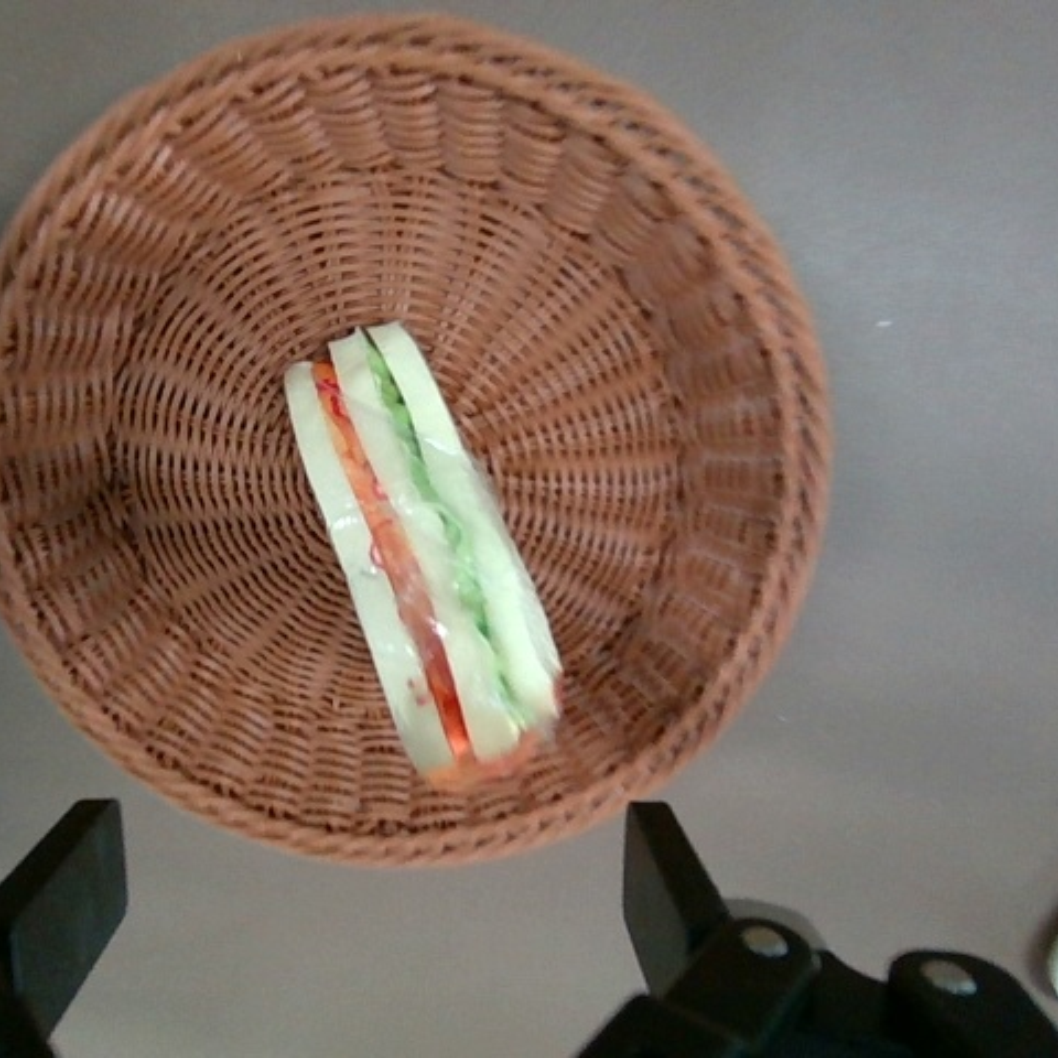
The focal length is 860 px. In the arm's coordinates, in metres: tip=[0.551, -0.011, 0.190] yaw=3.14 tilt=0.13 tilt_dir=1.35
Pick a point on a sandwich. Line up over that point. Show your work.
Sandwich: pixel (422, 552)
Where the gripper would land: (410, 625)
Error right in the picture ≈ 0.003 m
Error up in the picture ≈ 0.018 m
Picture right, in the arm's axes = (cos(yaw), sin(yaw)) = (cos(3.14), sin(3.14)) = (-1.000, 0.002)
Picture up, in the arm's axes = (-sin(yaw), cos(yaw)) = (-0.002, -1.000)
Move = error right × picture right + error up × picture up = 0.003 × (-1.000, 0.002) + 0.018 × (-0.002, -1.000) = (-0.003, -0.018) m
New position = tip + move = (0.551, -0.011) + (-0.003, -0.018) = (0.548, -0.029) m
Length of the move = √((-0.003)² + (-0.018)²) = 0.018 m
Lined up before the move (within 0.02 m)? 0.018 < 0.02, so yes
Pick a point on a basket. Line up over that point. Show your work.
Basket: pixel (131, 287)
Where the gripper would land: (410, 625)
Error right in the picture ≈ -0.101 m
Error up in the picture ≈ 0.096 m
Picture right, in the arm's axes = (cos(yaw), sin(yaw)) = (cos(3.14), sin(3.14)) = (-1.000, 0.002)
Picture up, in the arm's axes = (-sin(yaw), cos(yaw)) = (-0.002, -1.000)
Move = error right × picture right + error up × picture up = -0.101 × (-1.000, 0.002) + 0.096 × (-0.002, -1.000) = (0.101, -0.096) m
New position = tip + move = (0.551, -0.011) + (0.101, -0.096) = (0.652, -0.107) m
Length of the move = √(0.101² + (-0.096)²) = 0.139 m
Lined up before the move (within 0.02 m)? 0.139 ≥ 0.02, so no
